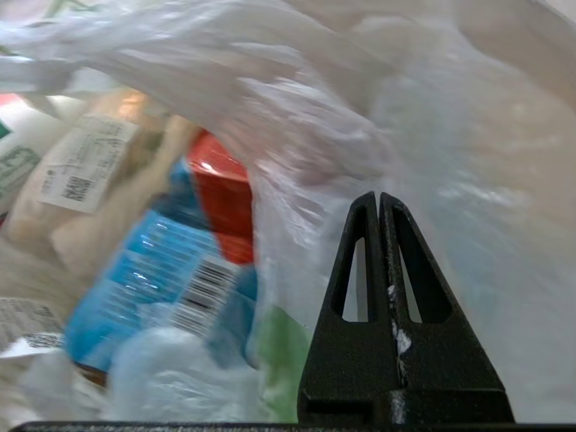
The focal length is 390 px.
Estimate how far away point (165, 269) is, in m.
0.158
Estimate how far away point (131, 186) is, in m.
0.227
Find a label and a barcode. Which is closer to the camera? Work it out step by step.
Label: pixel (91, 153), depth ≈ 23.2 cm
Barcode: pixel (203, 300), depth ≈ 15.2 cm
Compare the depths: 15.2 < 23.2
Closer to the camera: barcode
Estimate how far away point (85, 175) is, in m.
0.227
